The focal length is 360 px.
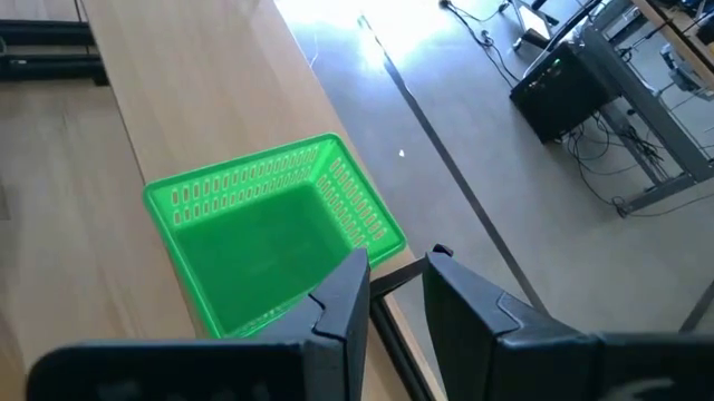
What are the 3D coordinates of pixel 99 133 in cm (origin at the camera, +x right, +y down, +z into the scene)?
(-31.3, -8.1, 42.5)

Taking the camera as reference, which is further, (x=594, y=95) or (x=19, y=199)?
(x=594, y=95)

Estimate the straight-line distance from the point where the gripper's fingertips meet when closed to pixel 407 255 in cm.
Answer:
22.4

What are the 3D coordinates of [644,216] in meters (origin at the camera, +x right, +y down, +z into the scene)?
(2.151, 0.121, 2.759)

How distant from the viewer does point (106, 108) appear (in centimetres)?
44.2

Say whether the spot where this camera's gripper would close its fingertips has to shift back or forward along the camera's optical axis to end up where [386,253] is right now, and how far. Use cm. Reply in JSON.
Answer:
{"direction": "forward", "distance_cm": 15.6}

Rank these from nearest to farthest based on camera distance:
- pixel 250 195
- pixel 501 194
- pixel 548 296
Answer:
pixel 250 195 → pixel 548 296 → pixel 501 194

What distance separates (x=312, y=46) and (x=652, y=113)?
2266mm

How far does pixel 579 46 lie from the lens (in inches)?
95.07

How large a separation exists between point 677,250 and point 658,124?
3.384ft

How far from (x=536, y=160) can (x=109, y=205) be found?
256.5 cm

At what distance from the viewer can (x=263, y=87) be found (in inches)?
14.75

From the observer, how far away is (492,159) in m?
2.273

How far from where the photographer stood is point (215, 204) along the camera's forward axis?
26.6 cm

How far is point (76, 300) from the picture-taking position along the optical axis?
0.341m

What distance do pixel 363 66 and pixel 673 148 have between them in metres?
2.146

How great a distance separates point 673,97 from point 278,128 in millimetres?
3407

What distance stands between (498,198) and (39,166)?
2.059 meters

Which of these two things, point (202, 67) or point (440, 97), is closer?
point (202, 67)

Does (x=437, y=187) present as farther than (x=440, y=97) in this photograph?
No

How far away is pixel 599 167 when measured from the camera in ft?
9.236

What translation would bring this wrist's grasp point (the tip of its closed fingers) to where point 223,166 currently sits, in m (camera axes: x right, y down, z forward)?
(-0.103, -0.041, 0.128)

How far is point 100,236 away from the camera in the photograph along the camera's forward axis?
0.375 meters

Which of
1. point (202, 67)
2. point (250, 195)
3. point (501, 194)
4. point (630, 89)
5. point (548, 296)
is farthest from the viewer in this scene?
point (630, 89)

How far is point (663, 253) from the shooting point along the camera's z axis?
2617 millimetres

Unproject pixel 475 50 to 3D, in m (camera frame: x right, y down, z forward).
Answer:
(0.889, -1.202, 2.879)

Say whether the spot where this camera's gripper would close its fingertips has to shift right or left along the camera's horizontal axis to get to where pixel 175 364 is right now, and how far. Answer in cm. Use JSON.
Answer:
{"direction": "left", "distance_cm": 2.9}
